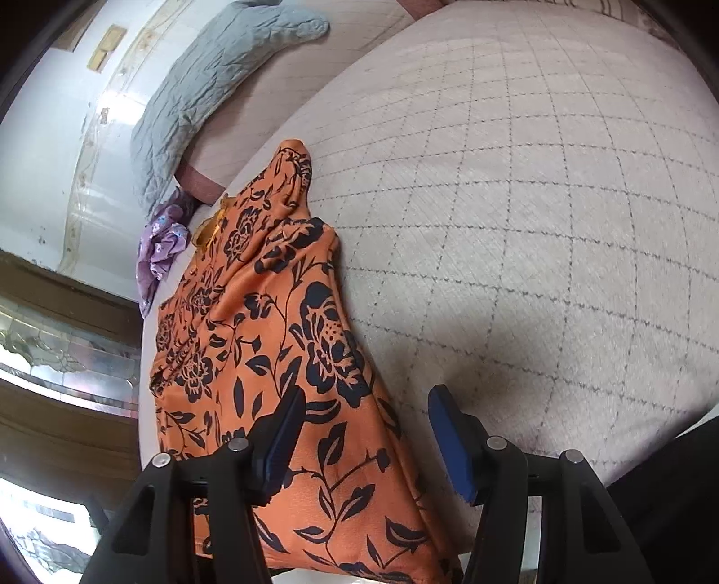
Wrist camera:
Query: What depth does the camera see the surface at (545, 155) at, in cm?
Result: 12.1
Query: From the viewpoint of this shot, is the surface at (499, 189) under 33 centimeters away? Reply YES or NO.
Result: YES.
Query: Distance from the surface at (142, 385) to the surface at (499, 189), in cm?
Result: 96.0
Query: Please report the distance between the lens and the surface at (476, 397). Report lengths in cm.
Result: 12.0
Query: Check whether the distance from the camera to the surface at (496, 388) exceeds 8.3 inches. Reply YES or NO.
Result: NO.
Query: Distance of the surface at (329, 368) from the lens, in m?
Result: 0.160
